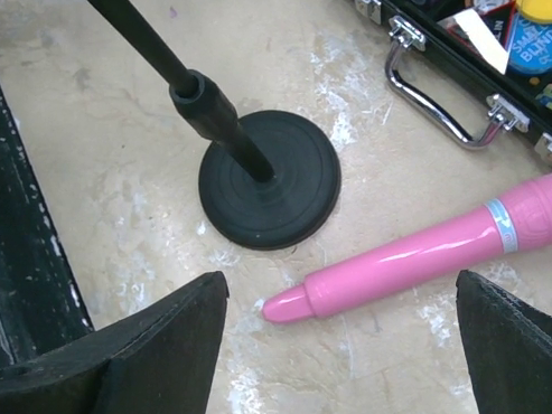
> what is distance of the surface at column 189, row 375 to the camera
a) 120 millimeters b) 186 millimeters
a) 120 millimeters
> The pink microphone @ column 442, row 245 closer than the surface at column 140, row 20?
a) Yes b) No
b) No
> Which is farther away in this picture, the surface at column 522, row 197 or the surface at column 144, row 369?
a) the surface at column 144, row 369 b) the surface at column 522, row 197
b) the surface at column 522, row 197
